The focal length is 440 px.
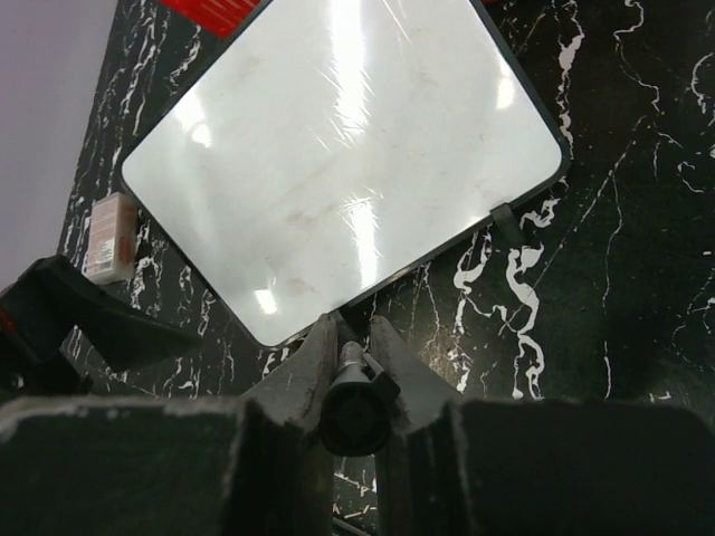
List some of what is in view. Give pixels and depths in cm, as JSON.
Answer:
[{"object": "black marker", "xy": [355, 394], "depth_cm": 8.5}]

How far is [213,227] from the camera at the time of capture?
1.185ft

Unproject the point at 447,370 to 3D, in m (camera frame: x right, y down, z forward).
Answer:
(0.065, 0.074, 0.333)

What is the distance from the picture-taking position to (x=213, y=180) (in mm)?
344

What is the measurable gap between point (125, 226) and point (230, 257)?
0.28 m

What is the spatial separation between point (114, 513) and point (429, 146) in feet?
0.97

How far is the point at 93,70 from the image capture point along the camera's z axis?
723 millimetres

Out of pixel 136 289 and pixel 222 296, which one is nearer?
pixel 222 296

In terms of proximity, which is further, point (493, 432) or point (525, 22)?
point (525, 22)

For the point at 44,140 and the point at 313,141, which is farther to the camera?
the point at 44,140

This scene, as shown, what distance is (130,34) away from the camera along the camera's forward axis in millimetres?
679

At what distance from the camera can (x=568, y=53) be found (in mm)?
325

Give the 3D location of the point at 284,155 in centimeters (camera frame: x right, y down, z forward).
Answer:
(-5.7, -8.7, 32.3)

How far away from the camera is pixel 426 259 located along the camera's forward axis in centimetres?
33.0

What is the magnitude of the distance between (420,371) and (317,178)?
0.821 feet

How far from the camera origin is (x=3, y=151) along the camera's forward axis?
0.64m

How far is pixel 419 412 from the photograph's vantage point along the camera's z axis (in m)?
0.07

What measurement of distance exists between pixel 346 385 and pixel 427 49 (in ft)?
0.83
